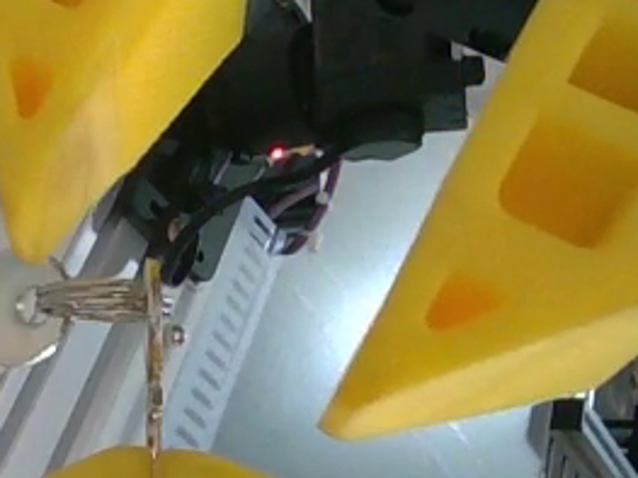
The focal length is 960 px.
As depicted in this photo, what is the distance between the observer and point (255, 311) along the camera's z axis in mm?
534

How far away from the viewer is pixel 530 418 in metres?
0.816

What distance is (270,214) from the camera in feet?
1.810

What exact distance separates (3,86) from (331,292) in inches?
20.03

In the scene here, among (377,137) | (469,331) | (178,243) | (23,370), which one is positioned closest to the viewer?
(469,331)

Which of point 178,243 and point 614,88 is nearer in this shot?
point 614,88

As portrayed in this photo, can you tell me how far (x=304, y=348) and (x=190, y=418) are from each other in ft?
0.355

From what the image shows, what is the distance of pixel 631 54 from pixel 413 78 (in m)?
0.336

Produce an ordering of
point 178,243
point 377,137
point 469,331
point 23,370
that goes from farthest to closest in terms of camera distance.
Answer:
point 178,243 → point 377,137 → point 23,370 → point 469,331

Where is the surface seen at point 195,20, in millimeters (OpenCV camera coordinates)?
(-16, -28, 119)

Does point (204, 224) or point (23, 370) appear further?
point (204, 224)

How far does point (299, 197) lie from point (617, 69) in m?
0.477

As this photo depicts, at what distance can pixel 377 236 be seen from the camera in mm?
653

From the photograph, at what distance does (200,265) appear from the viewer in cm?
47.9

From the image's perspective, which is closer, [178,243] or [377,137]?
[377,137]

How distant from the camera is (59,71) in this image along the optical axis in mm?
93

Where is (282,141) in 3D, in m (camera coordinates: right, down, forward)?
(-0.019, -0.049, 0.481)

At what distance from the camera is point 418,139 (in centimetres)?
43.8

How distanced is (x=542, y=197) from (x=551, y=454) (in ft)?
2.580

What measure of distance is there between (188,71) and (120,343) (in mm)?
331

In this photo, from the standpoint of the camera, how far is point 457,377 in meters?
0.089

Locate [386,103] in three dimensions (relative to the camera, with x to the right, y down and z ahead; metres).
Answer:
(0.029, -0.061, 0.430)

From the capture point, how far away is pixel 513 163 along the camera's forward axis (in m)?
0.092
